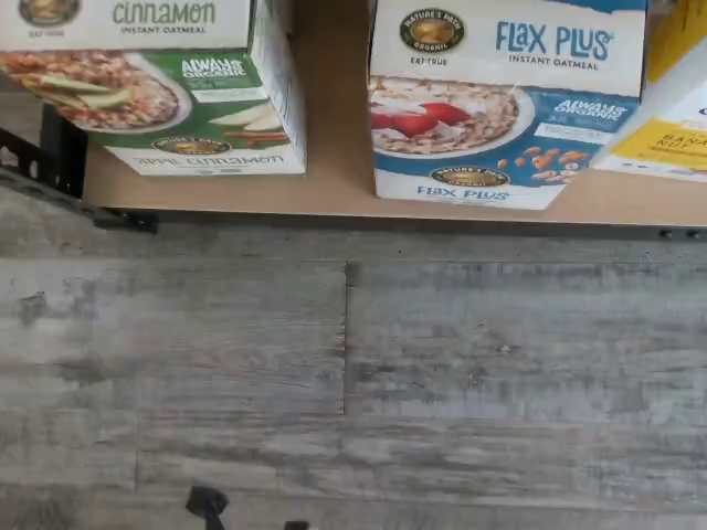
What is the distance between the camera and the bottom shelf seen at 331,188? Around 51.0 cm.
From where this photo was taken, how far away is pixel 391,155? Around 39.5 cm.
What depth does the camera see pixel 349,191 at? Around 50.9 cm.
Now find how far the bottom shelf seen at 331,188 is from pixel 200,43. Around 20.9 cm.
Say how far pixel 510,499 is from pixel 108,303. Around 38.6 cm.
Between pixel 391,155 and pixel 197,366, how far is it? Around 29.1 cm.
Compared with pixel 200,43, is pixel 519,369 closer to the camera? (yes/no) No.
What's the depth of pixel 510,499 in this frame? Around 55.9 cm.
